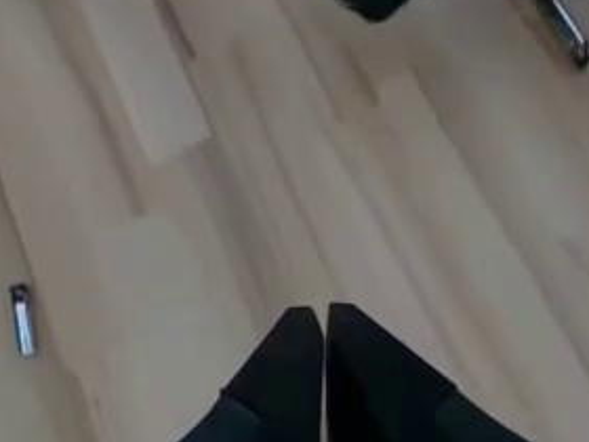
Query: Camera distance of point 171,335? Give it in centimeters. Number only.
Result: 38.7
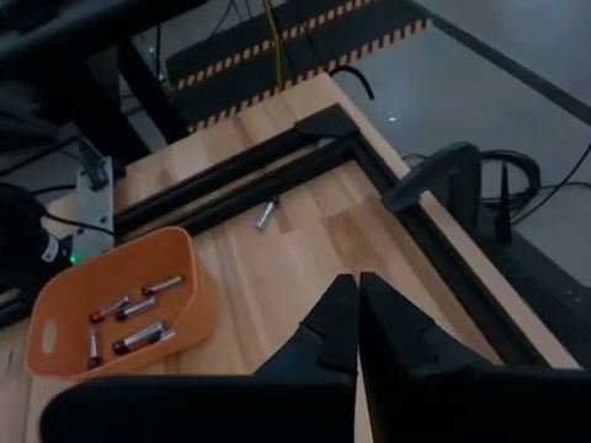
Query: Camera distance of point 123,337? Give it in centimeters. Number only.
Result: 38.1
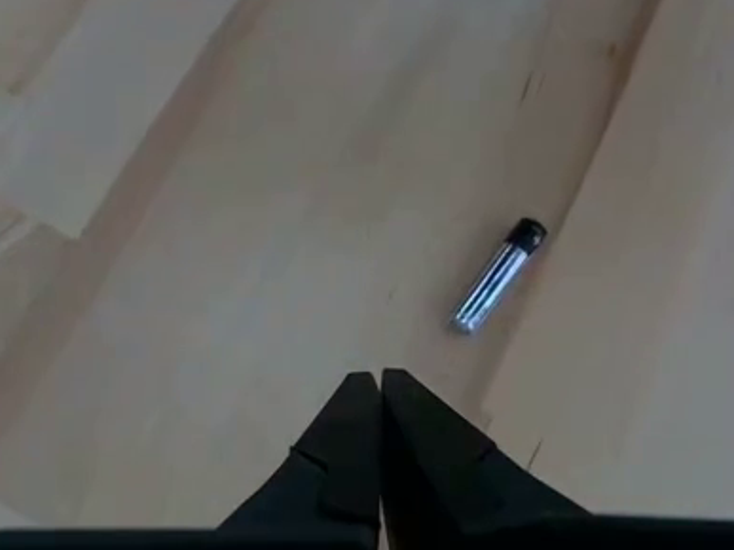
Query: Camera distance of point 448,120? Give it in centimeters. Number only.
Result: 22.1
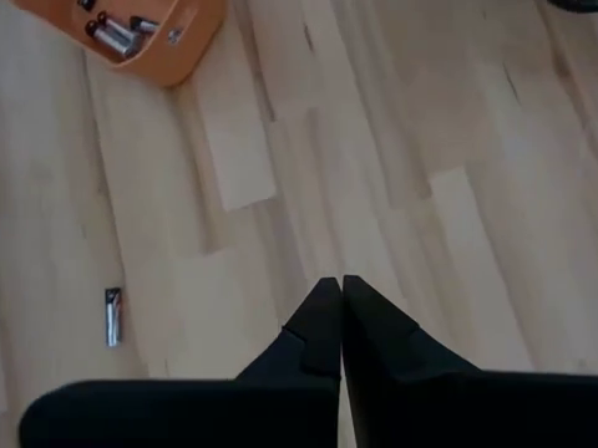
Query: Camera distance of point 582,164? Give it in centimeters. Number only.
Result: 23.3
